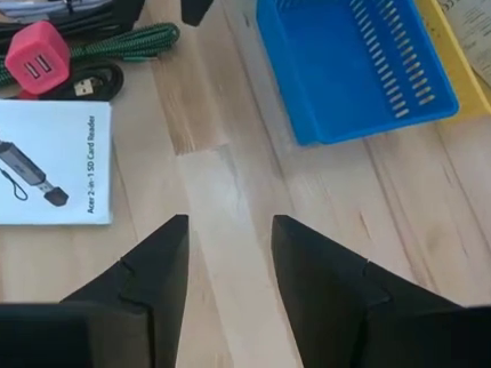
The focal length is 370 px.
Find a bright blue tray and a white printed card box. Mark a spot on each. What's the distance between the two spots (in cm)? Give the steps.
Bright blue tray: pixel (355, 36), depth ~ 33.7 cm
White printed card box: pixel (17, 162), depth ~ 24.8 cm
Offset in the image plane ~ 28.9 cm
Depth offset = 33.7 - 24.8 = 8.9 cm
Total distance = sqrt(offset in the image plane**2 + depth offset**2) = sqrt(28.9**2 + 8.9**2) = 30.2 cm
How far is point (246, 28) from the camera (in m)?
0.33
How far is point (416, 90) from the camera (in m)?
0.29
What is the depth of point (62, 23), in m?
0.29
